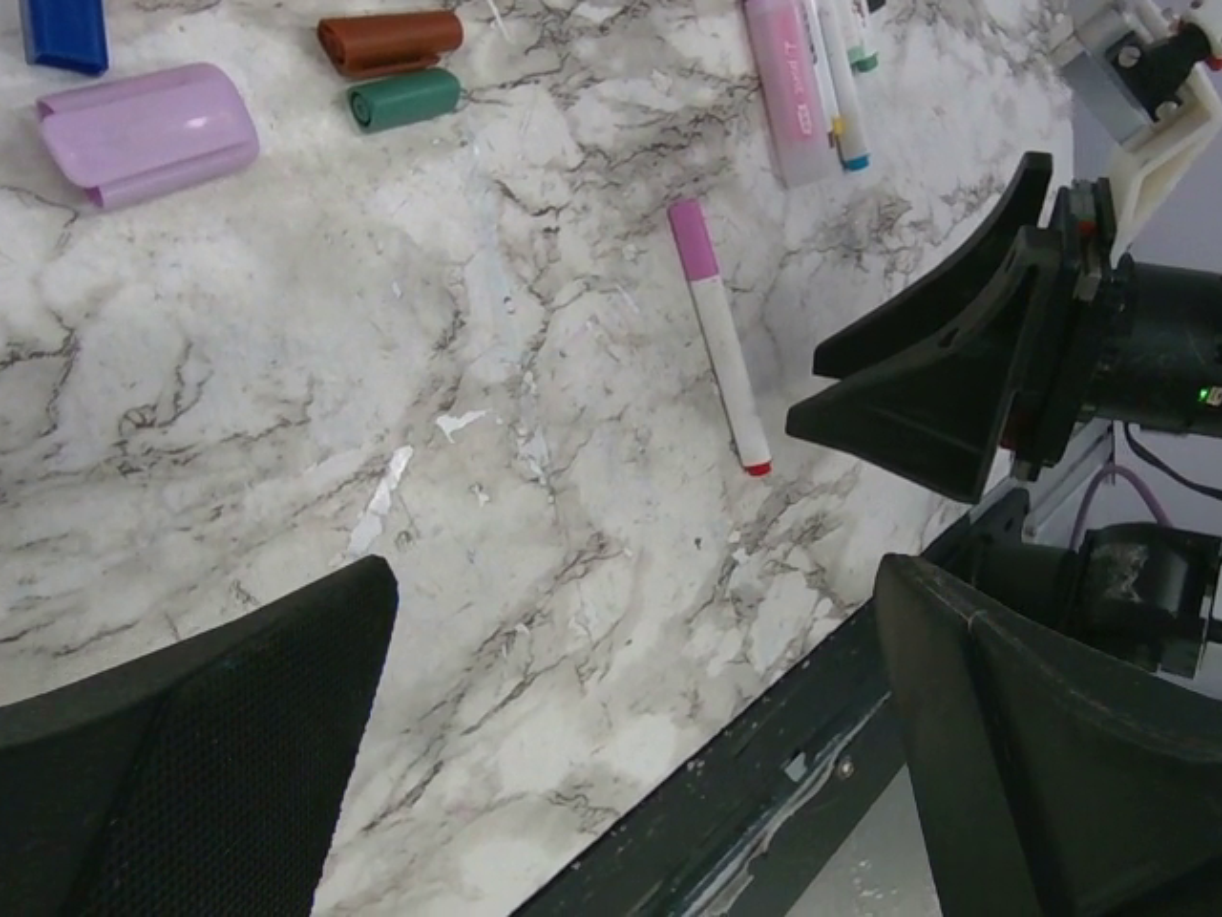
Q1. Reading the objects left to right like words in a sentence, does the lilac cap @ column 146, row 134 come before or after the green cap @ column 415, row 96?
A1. before

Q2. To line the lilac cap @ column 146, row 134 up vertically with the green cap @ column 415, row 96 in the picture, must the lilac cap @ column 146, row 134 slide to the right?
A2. yes

